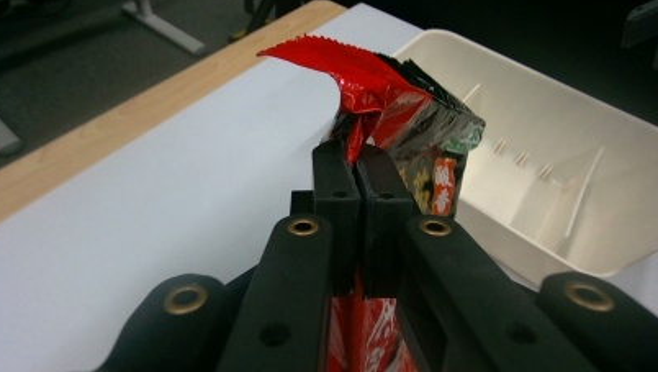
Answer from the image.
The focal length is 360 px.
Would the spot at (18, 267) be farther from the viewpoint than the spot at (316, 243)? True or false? true
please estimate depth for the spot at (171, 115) 39.0 cm
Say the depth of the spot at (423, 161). 13.8 cm
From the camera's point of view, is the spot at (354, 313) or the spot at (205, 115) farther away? the spot at (205, 115)
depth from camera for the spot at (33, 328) 23.3 cm
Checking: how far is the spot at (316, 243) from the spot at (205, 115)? 34.1 cm
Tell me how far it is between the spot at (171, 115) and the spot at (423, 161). 33.5 cm
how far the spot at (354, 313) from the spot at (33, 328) 25.7 cm
